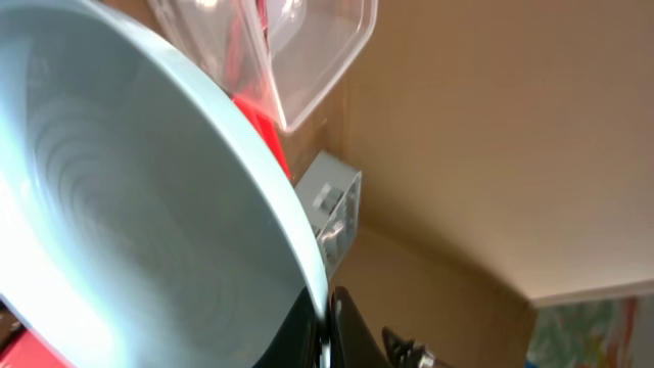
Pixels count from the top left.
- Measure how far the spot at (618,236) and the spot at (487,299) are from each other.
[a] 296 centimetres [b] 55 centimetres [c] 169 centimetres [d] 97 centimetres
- b
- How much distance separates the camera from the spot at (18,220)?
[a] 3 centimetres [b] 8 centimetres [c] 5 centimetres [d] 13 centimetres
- d
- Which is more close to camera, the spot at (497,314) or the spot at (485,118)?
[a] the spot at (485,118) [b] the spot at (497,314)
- a
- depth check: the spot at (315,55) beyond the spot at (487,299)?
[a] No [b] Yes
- a
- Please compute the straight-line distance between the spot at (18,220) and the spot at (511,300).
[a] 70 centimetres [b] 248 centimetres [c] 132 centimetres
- c
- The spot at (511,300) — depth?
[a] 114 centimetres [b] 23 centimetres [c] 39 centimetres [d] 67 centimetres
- a
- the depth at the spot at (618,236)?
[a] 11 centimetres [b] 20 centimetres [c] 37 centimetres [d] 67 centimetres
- d
